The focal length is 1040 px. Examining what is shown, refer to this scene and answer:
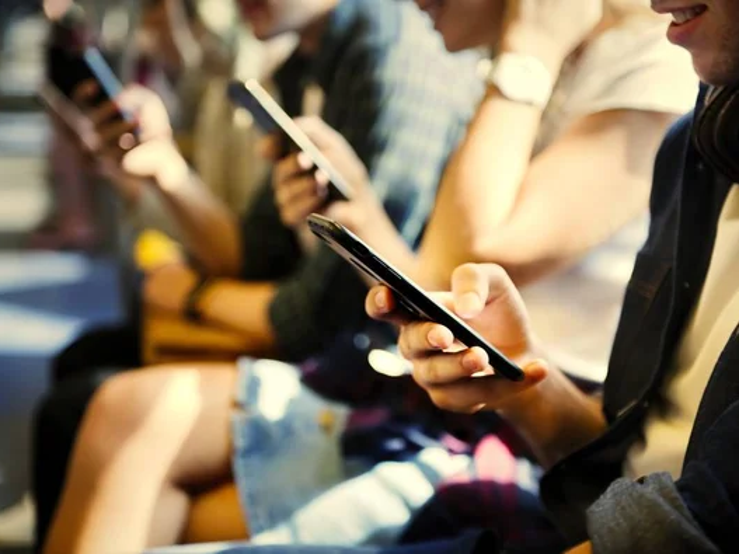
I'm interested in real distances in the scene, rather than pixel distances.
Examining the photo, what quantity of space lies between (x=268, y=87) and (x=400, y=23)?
0.38m

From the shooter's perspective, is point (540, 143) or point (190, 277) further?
point (190, 277)

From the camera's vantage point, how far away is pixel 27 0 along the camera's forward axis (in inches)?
137

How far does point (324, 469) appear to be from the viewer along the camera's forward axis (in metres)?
1.05

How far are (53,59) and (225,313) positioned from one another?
46 centimetres

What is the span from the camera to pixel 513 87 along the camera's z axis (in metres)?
0.91

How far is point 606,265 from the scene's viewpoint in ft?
3.13

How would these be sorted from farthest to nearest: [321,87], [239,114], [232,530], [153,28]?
[153,28] → [239,114] → [321,87] → [232,530]

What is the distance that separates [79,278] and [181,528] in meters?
2.23

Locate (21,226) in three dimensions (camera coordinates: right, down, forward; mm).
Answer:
(-1243, -180, 3740)

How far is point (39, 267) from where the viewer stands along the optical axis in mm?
3337

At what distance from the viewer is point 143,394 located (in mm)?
1141

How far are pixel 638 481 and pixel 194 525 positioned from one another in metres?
0.59

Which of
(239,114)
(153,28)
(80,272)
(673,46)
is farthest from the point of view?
(80,272)

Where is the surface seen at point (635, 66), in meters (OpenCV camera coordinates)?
(0.23, -0.18, 0.88)

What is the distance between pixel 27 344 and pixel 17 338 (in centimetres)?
5

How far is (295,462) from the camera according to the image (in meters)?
1.06

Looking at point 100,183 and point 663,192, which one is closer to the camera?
point 663,192

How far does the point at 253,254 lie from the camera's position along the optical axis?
5.35 ft

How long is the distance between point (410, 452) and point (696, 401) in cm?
35

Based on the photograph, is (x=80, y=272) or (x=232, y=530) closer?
(x=232, y=530)

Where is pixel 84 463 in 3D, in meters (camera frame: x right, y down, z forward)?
(-0.30, 0.20, 1.11)

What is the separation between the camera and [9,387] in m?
2.25
